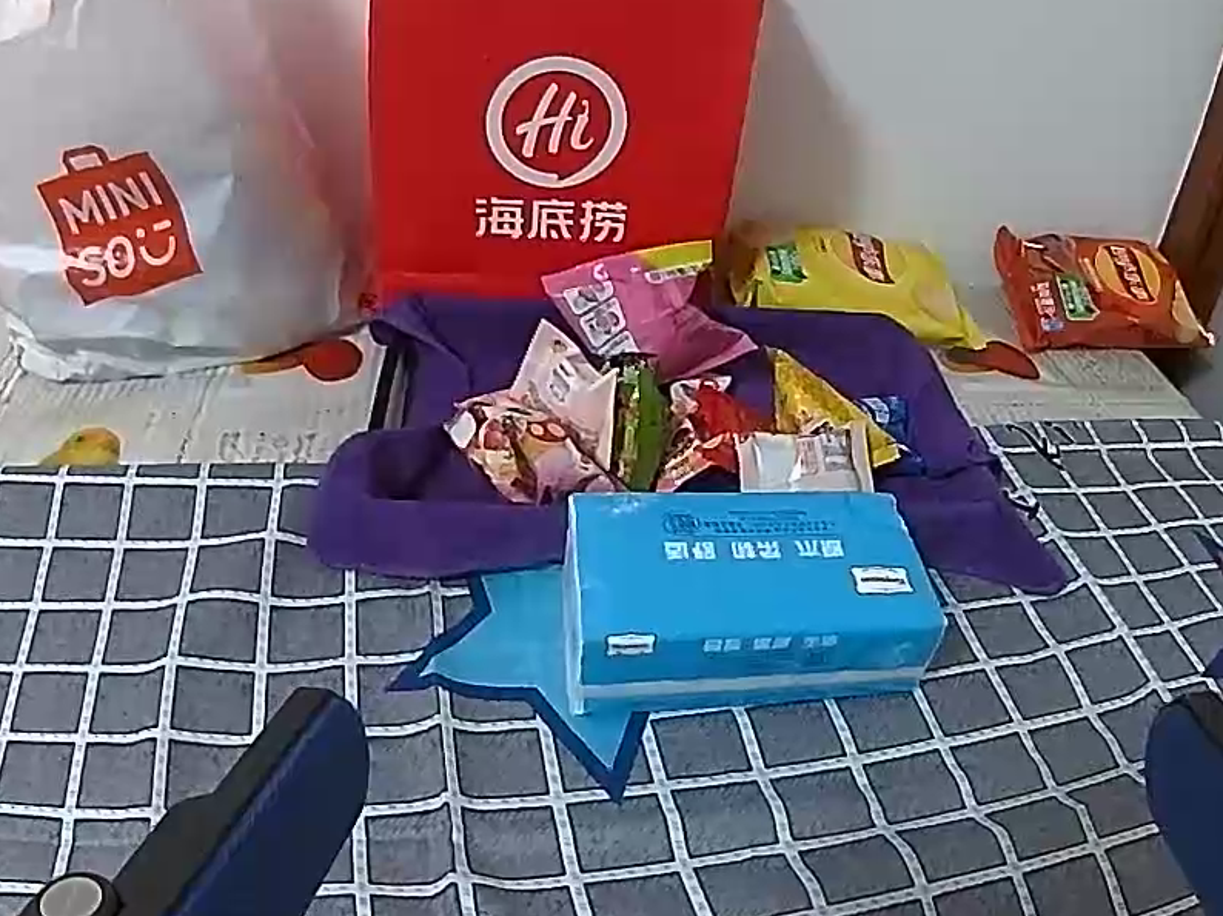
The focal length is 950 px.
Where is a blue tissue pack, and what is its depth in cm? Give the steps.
Position in the image: (700, 599)
Edges: (563, 604), (934, 591)
Span in the image = √((934 - 563)² + (604 - 591)²) = 371 px
Actual span ≈ 15.7 cm
Distance from the camera = focal length · actual span / span in the image = 950 · 15.7 / 371 = 40.2 cm
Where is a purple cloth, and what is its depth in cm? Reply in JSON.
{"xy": [401, 502], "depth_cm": 41.5}
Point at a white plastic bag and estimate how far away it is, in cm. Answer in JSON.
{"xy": [127, 176], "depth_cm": 43.4}
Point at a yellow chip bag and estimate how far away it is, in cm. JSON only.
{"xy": [820, 267], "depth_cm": 67.3}
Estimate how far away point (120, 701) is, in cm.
33.3
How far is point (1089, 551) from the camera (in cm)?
52.2
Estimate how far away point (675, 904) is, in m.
0.32
